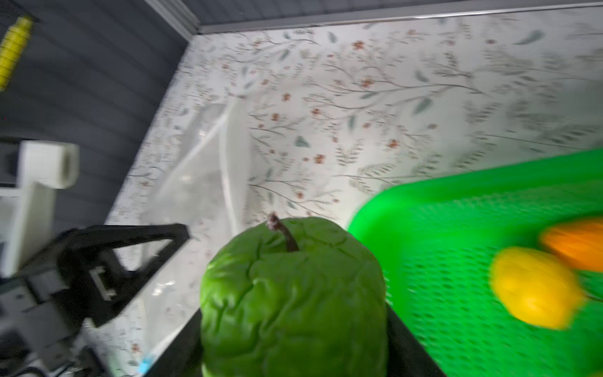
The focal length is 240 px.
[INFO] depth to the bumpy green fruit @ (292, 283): 0.067 m
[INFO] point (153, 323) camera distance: 0.444 m
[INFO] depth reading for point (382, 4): 0.411 m
